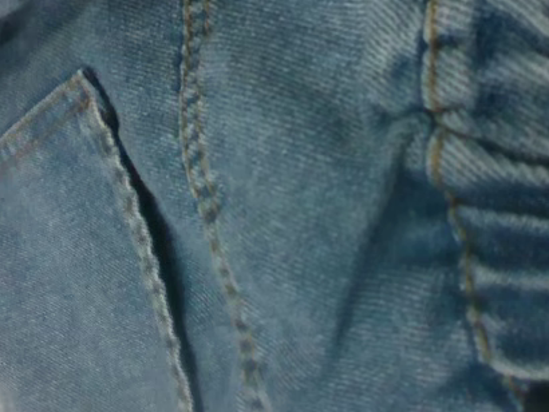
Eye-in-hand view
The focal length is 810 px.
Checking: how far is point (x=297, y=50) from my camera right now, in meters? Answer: Maybe 0.163m.
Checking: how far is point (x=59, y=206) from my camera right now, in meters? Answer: Maybe 0.245m.
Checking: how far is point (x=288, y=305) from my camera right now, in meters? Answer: Maybe 0.176m.
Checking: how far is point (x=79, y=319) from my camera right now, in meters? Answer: Maybe 0.251m.
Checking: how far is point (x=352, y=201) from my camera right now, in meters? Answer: Maybe 0.159m.
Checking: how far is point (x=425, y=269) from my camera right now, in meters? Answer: Maybe 0.152m.
